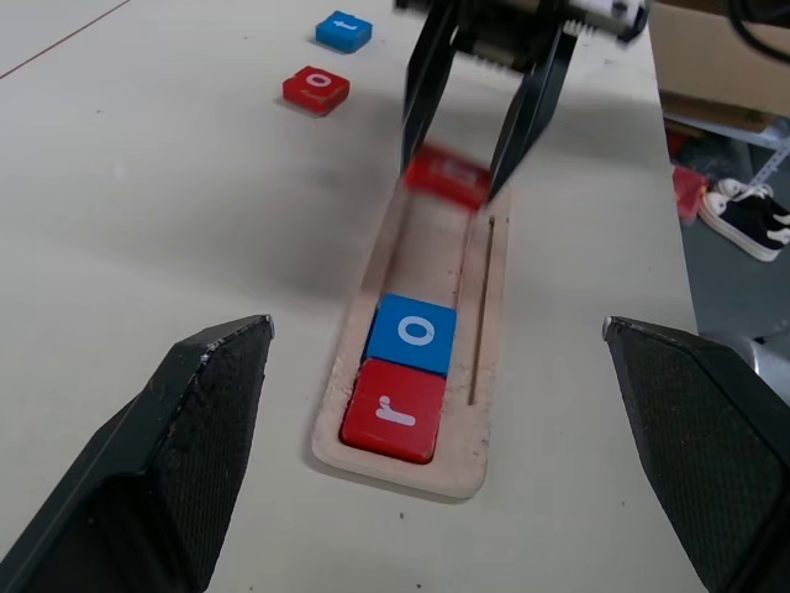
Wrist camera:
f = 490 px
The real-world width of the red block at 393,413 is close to 2.9 cm.
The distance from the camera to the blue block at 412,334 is 17.5 cm.
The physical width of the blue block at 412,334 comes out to 2.9 cm.
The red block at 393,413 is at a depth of 15.6 cm.
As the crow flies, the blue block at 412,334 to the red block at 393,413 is 3.1 cm.
